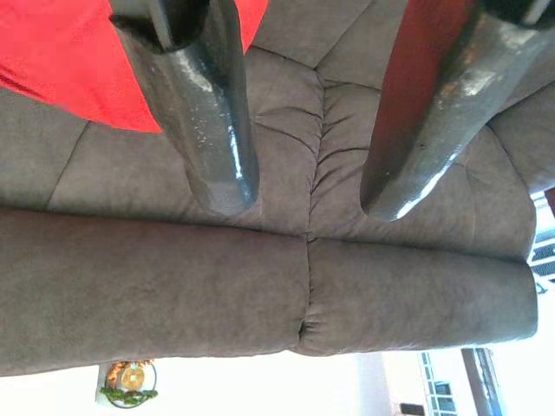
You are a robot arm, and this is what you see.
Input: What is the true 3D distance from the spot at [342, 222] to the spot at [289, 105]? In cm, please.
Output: 25.1 cm.
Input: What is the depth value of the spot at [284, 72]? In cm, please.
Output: 63.6 cm.
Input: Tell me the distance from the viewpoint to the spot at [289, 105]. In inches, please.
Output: 25.4 in.
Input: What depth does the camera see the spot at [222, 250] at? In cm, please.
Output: 55.0 cm.
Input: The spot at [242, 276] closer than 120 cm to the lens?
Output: Yep.
